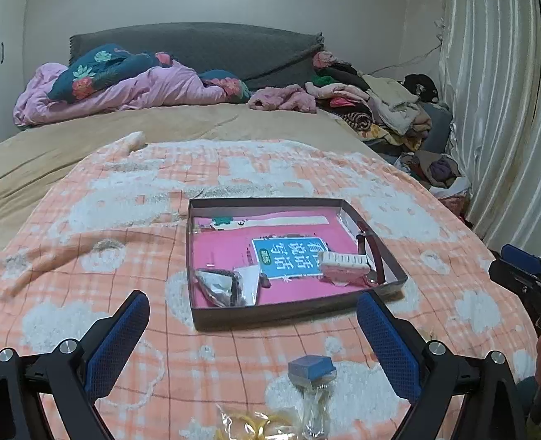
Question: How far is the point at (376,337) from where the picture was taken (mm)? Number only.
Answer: 90

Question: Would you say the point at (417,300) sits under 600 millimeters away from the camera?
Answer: yes

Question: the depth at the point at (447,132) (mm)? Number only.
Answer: 1581

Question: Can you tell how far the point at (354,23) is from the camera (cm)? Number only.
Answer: 173.9

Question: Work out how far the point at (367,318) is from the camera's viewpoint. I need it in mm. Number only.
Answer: 100

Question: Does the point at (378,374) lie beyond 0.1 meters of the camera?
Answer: yes

